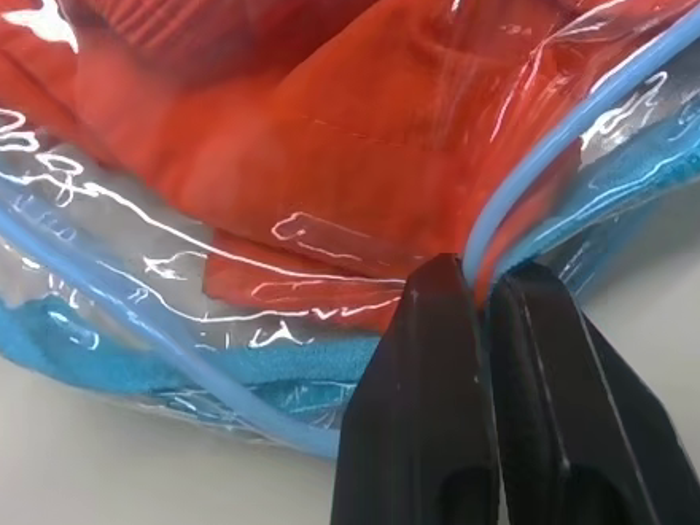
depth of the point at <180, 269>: 12 centimetres.
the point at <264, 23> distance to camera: 11 centimetres.
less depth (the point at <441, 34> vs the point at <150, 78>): The point at <441, 34>.
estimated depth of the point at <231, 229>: 12 centimetres.
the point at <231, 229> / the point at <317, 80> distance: 3 centimetres.
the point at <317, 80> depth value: 10 centimetres.
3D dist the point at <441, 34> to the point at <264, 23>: 3 centimetres.
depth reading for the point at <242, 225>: 11 centimetres.
